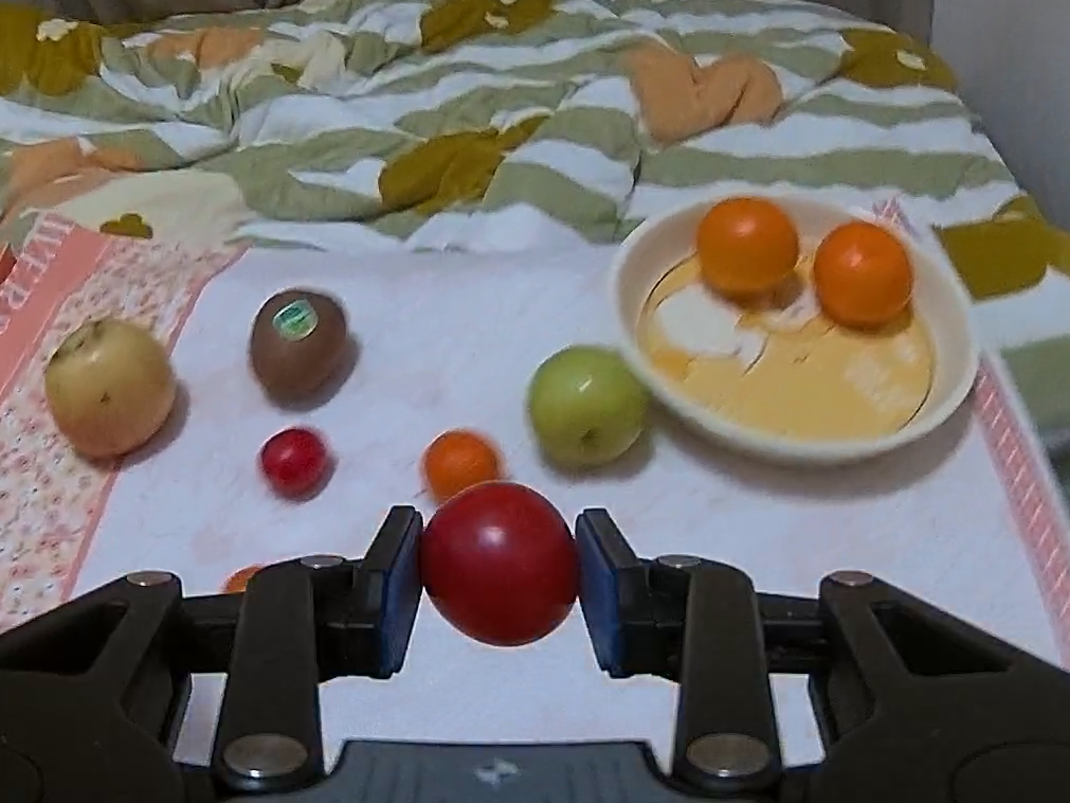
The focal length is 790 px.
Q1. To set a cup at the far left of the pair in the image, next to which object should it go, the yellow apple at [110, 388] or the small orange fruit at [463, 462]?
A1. the yellow apple

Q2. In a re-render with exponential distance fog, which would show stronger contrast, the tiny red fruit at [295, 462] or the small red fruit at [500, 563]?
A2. the small red fruit

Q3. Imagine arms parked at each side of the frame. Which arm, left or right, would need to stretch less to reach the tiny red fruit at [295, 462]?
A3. left

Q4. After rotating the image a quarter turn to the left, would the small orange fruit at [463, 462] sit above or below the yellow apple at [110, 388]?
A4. above

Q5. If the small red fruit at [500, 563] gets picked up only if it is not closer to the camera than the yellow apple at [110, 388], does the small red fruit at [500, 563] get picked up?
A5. no

